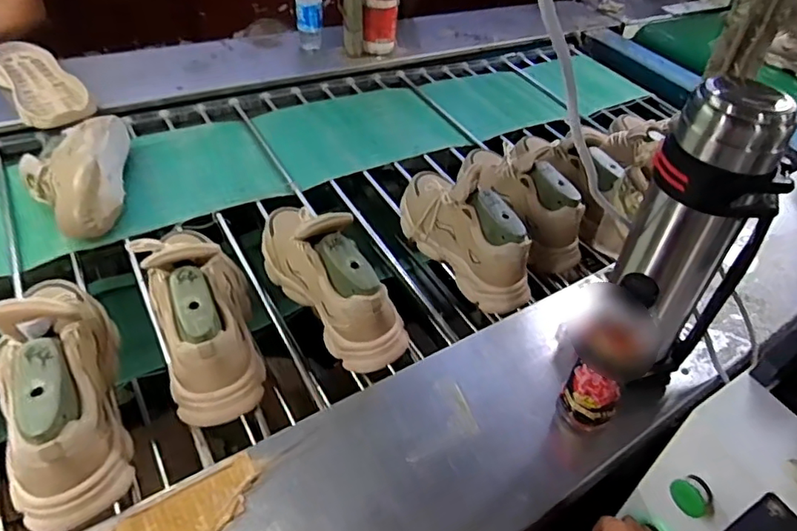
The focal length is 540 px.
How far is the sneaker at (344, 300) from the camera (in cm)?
76.8
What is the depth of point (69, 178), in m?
0.832
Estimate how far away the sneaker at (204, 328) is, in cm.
69.7
